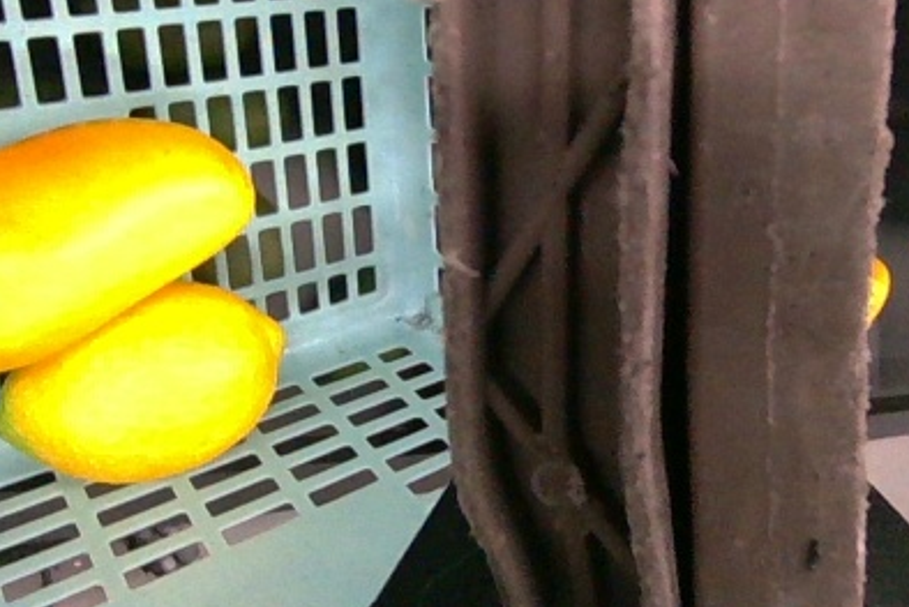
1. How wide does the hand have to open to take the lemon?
2.1 inches.
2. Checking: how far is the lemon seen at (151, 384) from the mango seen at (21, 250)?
2.1 inches.
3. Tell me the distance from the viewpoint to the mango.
9.5 inches.
